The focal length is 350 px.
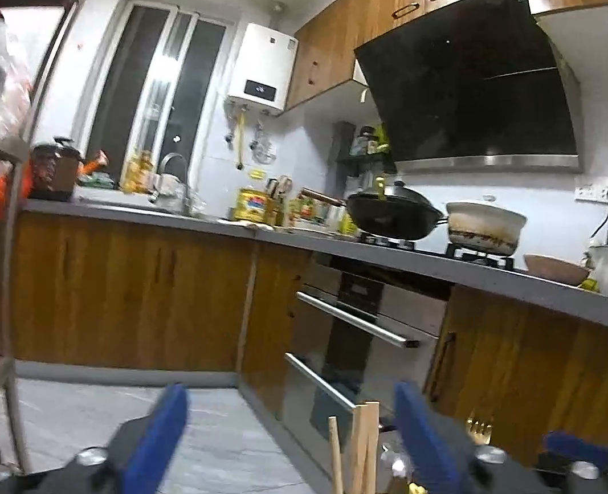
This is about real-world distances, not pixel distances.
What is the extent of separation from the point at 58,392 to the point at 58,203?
79.8 centimetres

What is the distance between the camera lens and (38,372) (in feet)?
3.77

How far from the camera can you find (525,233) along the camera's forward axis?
106.0 centimetres

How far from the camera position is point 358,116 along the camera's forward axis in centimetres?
186.7

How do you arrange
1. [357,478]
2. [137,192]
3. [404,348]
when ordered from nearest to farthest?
1. [357,478]
2. [404,348]
3. [137,192]

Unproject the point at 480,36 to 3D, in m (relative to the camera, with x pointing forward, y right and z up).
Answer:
(0.919, 0.591, 0.732)

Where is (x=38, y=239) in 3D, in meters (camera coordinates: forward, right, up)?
(1.132, -1.071, 0.076)

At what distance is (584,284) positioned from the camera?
0.57 m

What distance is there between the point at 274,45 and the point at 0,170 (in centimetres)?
181.6

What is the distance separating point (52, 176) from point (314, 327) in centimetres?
127.4

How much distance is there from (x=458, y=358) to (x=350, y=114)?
62.28 inches

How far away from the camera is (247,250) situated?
158.8 centimetres

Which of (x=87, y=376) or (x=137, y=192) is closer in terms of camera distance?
(x=87, y=376)

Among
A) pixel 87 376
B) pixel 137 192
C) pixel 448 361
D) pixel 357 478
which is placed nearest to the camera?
pixel 357 478

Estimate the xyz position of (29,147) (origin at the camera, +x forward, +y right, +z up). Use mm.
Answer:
(517, -531, 221)

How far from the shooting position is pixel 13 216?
509 millimetres

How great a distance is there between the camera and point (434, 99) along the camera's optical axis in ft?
4.04

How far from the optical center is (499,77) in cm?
95.1

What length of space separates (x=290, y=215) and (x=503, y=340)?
1514mm

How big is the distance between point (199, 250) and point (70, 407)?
0.88 meters

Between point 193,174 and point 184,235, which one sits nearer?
point 184,235

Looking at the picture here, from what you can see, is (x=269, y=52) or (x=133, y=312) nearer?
(x=133, y=312)

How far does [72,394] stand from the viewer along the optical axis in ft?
3.77
